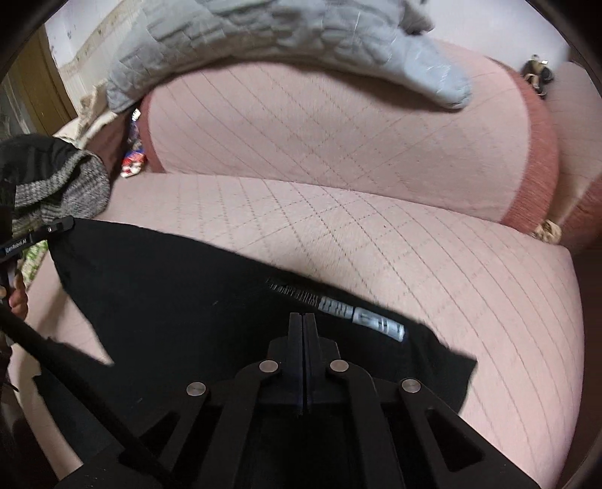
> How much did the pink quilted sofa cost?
Can't tell from the photo.
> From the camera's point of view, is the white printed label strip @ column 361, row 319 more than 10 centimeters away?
Yes
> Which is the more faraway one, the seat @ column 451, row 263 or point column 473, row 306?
It would be the seat @ column 451, row 263.
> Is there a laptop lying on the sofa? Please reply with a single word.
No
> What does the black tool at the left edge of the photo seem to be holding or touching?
It seems to be at the corner of a piece of black clothing.
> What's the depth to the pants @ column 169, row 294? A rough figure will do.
It's 19 centimeters away.
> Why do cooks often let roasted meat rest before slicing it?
Resting helps the meat keep more of its juices when it is cut.
